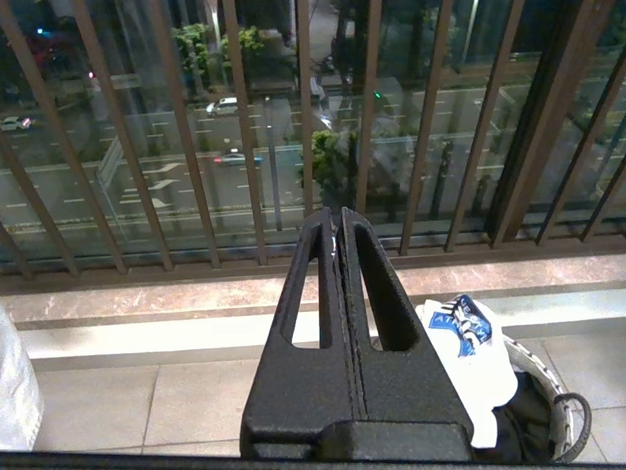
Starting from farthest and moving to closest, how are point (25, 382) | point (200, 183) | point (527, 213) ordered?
point (527, 213) → point (200, 183) → point (25, 382)

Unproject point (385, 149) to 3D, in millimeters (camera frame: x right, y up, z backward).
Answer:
(161, 194, -967)

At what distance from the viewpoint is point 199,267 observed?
1152 mm

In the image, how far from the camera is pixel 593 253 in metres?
1.21

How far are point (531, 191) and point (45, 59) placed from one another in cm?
110.9

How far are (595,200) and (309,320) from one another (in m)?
0.83

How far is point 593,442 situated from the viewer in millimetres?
1130

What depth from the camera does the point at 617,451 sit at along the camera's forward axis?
1120mm

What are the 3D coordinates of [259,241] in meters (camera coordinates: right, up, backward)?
(-0.145, -0.016, -1.107)

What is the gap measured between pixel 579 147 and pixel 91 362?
1.46 metres

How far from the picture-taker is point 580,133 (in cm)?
99.0

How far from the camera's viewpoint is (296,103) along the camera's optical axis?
0.86 metres

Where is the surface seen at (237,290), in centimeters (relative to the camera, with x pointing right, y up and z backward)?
(-21.2, -15.1, -115.8)

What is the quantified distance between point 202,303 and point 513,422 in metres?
0.78

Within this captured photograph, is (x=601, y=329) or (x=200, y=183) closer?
(x=200, y=183)

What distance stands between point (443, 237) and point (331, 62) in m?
0.60

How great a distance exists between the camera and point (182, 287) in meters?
1.16

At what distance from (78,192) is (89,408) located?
66.3 cm

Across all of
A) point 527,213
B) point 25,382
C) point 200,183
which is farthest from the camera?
point 527,213

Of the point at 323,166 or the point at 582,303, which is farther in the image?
the point at 582,303

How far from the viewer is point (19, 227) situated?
41.53 inches

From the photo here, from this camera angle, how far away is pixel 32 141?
880 millimetres

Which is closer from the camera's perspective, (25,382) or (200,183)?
(25,382)
